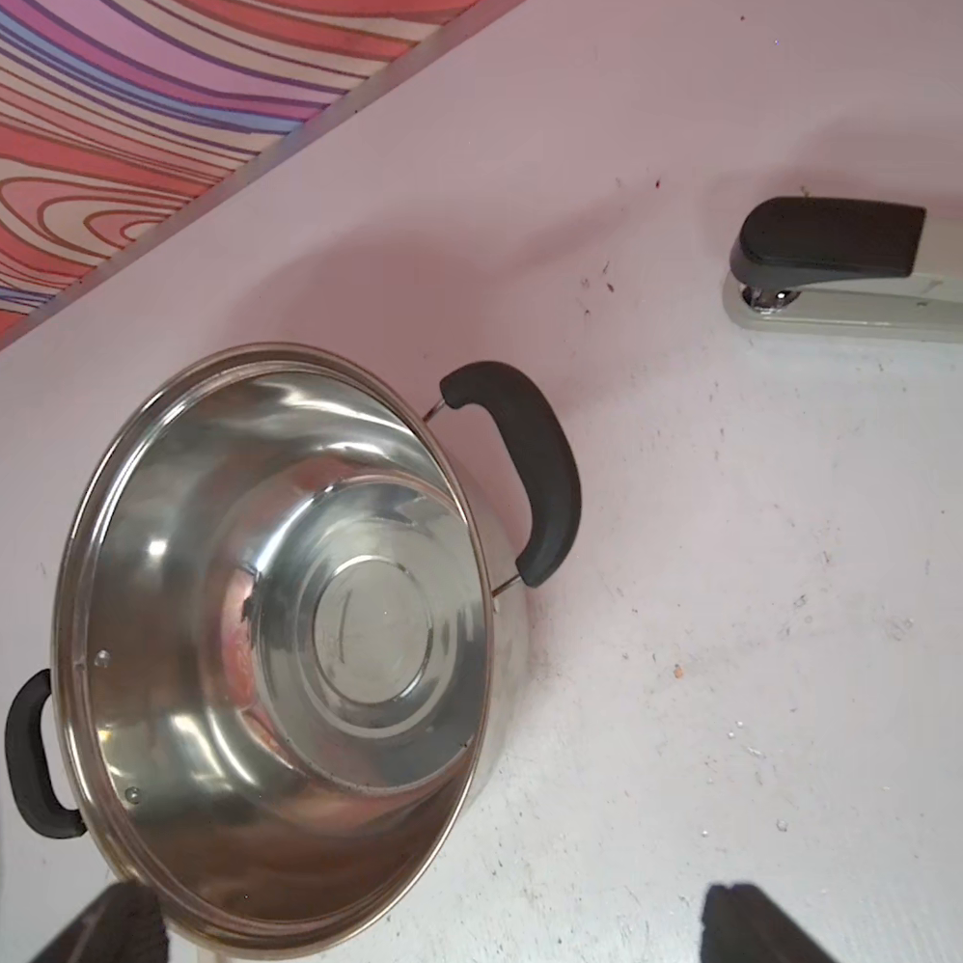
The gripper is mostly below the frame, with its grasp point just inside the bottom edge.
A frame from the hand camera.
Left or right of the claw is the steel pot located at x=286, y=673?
Left.
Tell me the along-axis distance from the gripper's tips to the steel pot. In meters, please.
0.291 m.
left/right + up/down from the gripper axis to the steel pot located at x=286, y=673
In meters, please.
0.109 m to the left, then 0.172 m down.
